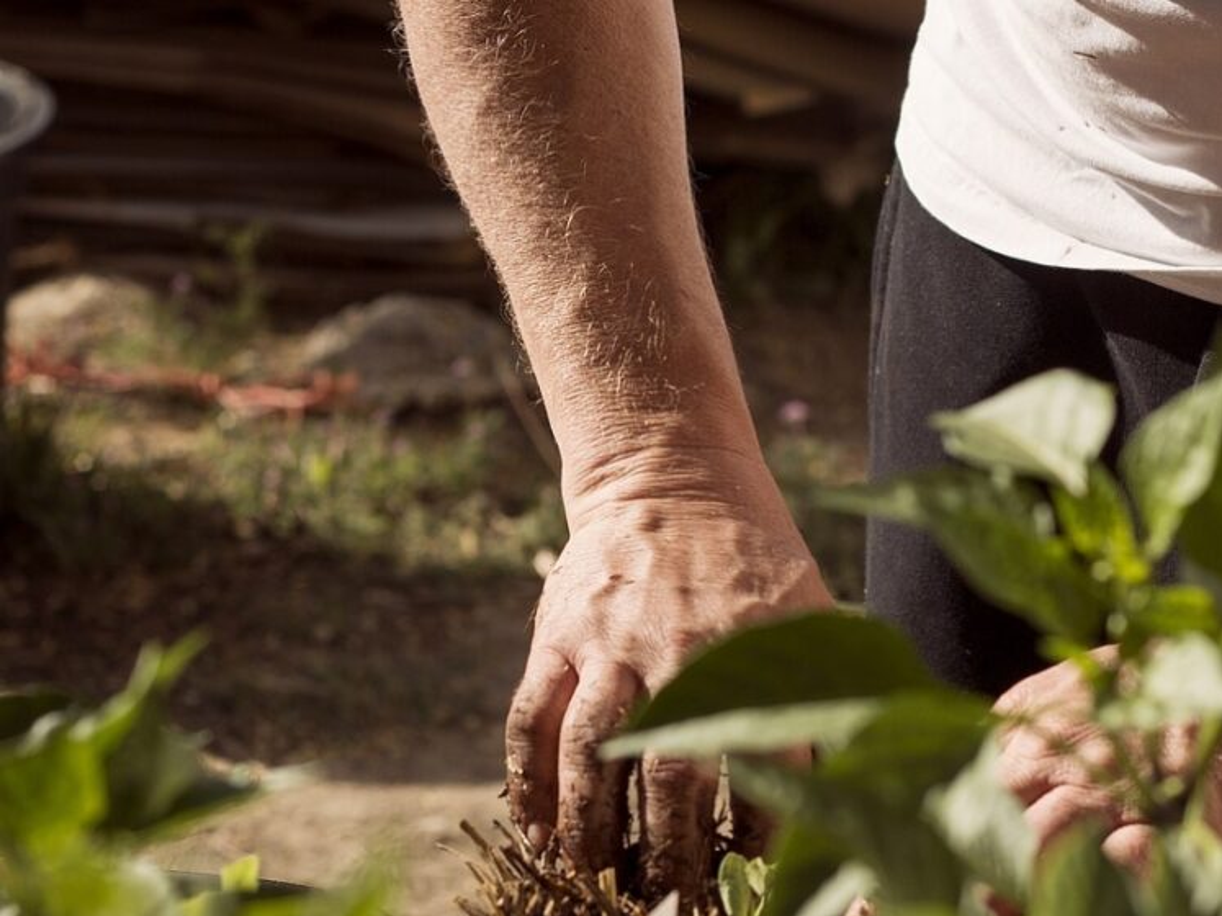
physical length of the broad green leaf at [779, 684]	4.3 inches
